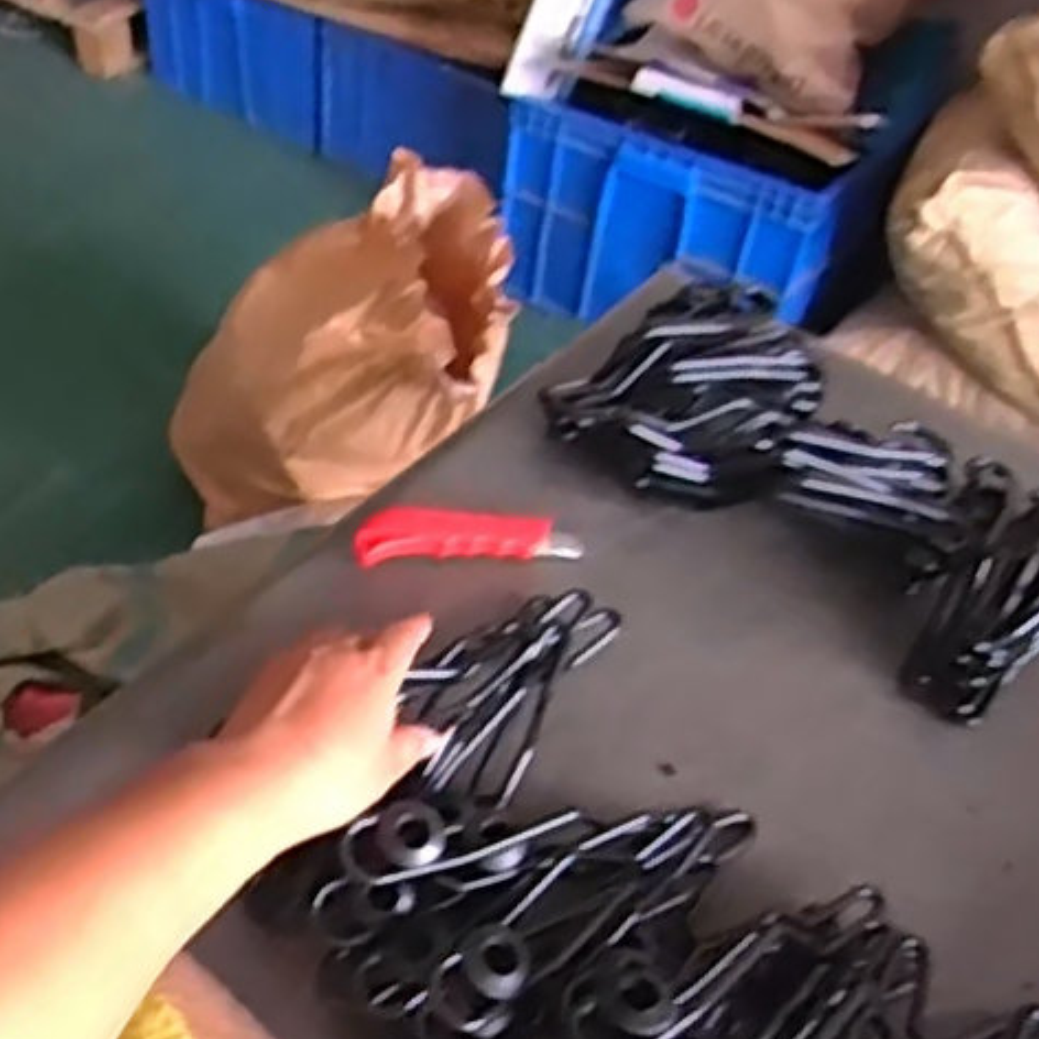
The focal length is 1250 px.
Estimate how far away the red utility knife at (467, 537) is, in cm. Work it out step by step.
Opposite edges: (352, 547), (577, 540)
Real span across the view ≈ 15.1 cm
Apparent span = √((577 − 352)² + (547 − 540)²) = 225 px
Distance from the camera = focal length × real span ÷ apparent span = 1250 × 15.1 ÷ 225 = 83.9 cm
